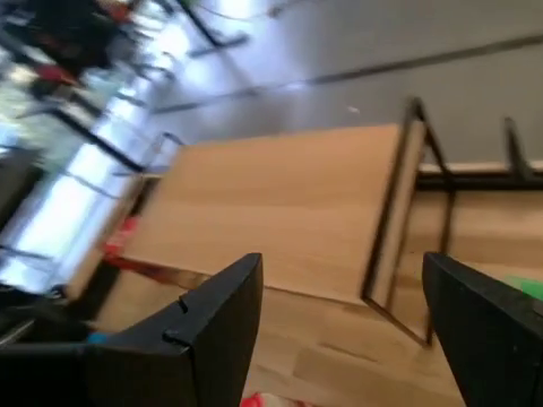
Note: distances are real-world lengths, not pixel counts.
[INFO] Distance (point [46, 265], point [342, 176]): 3.11 meters
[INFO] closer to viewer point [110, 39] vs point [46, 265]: point [110, 39]
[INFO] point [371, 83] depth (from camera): 2.00 meters
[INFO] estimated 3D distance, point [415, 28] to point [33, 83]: 2.39 meters
